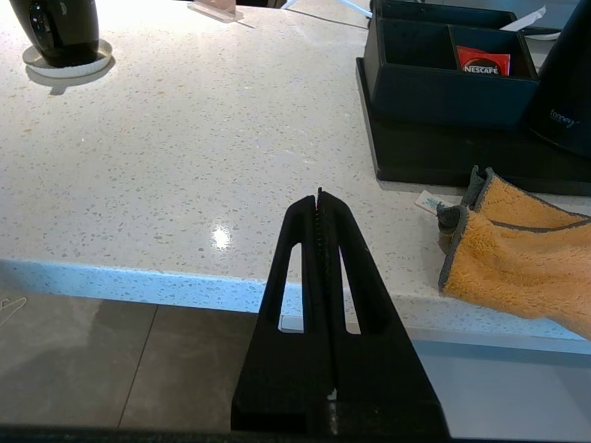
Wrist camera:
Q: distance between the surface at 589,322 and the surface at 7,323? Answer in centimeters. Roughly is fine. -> About 131 centimeters, straight-line.
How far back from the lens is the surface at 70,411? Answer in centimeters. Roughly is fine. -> The surface at 70,411 sits about 95 centimeters away.
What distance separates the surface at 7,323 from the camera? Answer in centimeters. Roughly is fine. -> Its depth is about 108 centimeters.
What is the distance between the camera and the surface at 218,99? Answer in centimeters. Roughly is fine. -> Around 44 centimeters.
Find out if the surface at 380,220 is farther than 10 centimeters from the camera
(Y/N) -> Y
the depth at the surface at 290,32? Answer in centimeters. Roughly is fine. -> It's roughly 60 centimeters from the lens.
